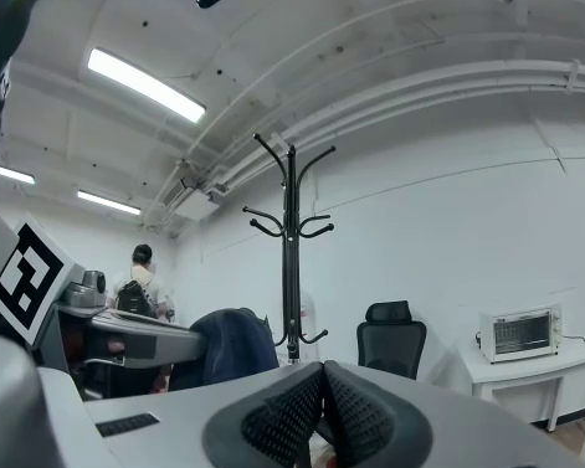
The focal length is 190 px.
Input: Is the separation between the coat stand at column 291, row 261 and the camera under 41 in?
1: No
2: Yes
Output: 2
Input: Please tell me the depth of the spot at pixel column 297, row 324 as seen from the camera.
1: 68 in
2: 20 in
3: 11 in
4: 37 in
Output: 2
Input: Could you estimate how far the spot at pixel column 476, row 229 is from the camera?
1: 42 in
2: 85 in
3: 359 in
4: 175 in
Output: 1
Input: Work out whether the spot at pixel column 199, row 395 or the spot at pixel column 169, row 359 is the more distant one.
1: the spot at pixel column 169, row 359
2: the spot at pixel column 199, row 395
Output: 1
Input: What's the camera's distance to the spot at pixel column 411, row 174?
1: 61 in
2: 213 in
3: 400 in
4: 114 in
Output: 1
Input: Order the spot at pixel column 379, row 322 and the spot at pixel column 236, row 255 by distance to the camera: which is closest?
1: the spot at pixel column 236, row 255
2: the spot at pixel column 379, row 322
Output: 2
Input: How distant is the coat stand at column 291, row 261 from the spot at pixel column 297, row 324?
1: 4 in
2: 8 in
Output: 2
